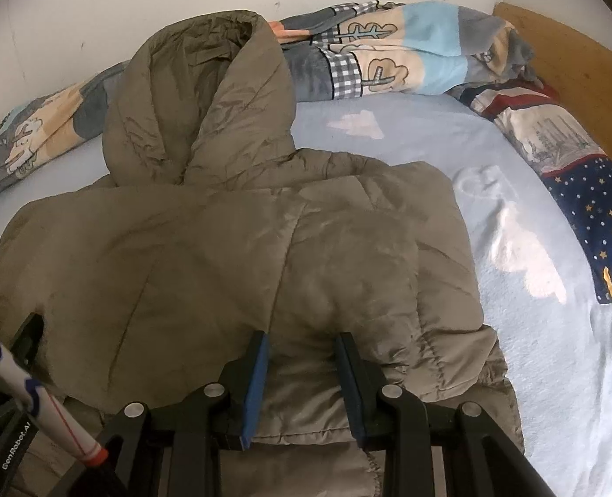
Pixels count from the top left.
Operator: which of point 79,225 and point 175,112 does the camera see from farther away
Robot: point 175,112
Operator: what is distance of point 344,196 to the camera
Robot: 20.0 centimeters
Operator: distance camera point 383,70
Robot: 41.0 centimeters
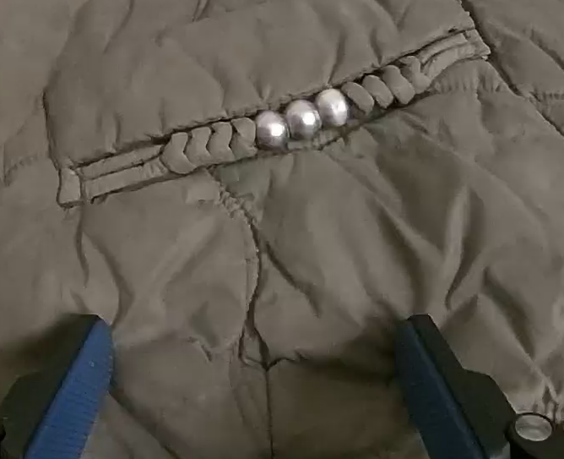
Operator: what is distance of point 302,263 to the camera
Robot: 12.7 centimeters
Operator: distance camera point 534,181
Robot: 12.8 centimeters
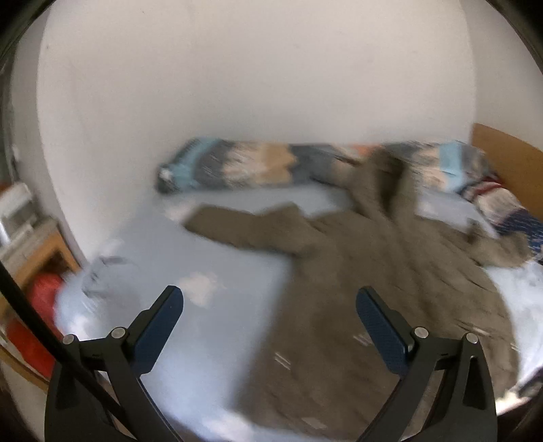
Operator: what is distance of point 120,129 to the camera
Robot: 59.7 centimeters
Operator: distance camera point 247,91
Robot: 107.6 centimeters
